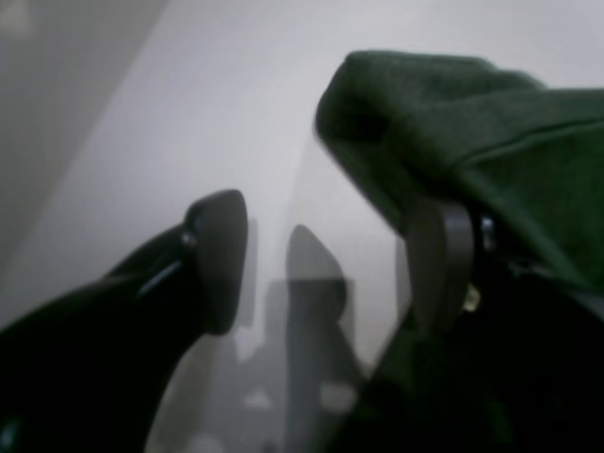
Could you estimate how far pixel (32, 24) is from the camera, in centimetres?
Roughly 23.5 centimetres

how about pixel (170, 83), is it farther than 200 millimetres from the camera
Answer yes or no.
No

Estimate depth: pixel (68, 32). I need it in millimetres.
Roughly 215 millimetres

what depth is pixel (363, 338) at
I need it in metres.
Roughly 0.117 metres

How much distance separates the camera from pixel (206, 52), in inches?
Roughly 6.3 inches

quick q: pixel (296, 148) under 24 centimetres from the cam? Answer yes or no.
Yes

